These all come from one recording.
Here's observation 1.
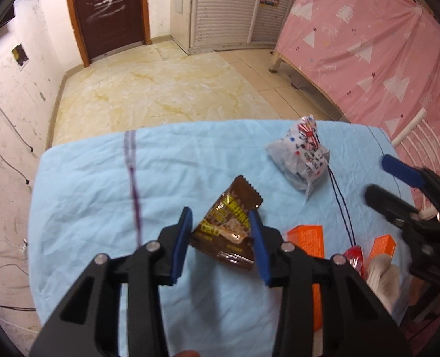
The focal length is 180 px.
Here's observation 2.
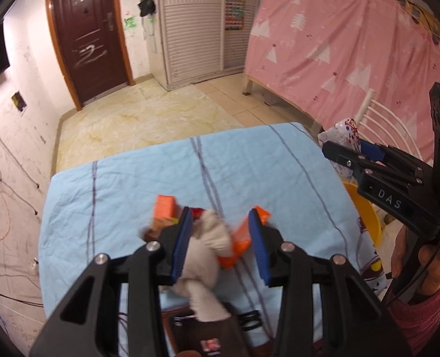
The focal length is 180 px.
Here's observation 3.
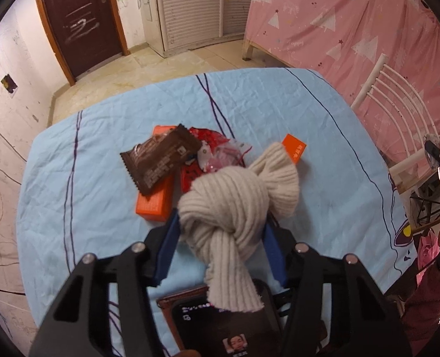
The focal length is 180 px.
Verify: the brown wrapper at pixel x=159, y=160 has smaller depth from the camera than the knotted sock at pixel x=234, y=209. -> no
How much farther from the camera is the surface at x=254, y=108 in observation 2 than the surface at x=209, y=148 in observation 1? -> 1496 mm
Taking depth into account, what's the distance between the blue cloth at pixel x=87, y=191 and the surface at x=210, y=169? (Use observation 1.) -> about 117 mm
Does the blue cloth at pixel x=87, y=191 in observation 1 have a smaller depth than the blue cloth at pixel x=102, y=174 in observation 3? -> yes
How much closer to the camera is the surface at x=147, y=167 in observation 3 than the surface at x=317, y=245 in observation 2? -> 80 mm
